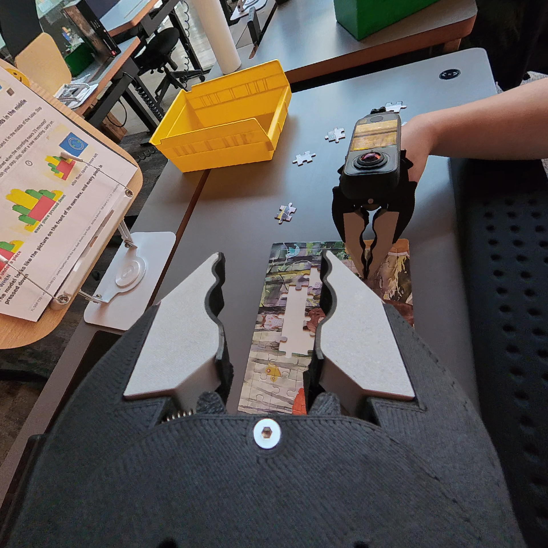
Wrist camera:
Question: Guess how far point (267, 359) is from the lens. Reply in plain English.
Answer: The depth of point (267, 359) is 328 millimeters.

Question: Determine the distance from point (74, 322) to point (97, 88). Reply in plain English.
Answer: The vector from point (74, 322) to point (97, 88) has a length of 1509 millimeters.

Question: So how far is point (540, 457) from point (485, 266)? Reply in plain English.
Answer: As the crow flies, point (540, 457) to point (485, 266) is 185 millimeters.

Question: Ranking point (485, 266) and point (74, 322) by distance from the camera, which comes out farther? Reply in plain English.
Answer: Of point (485, 266) and point (74, 322), the more distant from the viewpoint is point (74, 322).

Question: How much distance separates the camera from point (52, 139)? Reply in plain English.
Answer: Along the camera's viewing axis, point (52, 139) is 331 millimeters out.

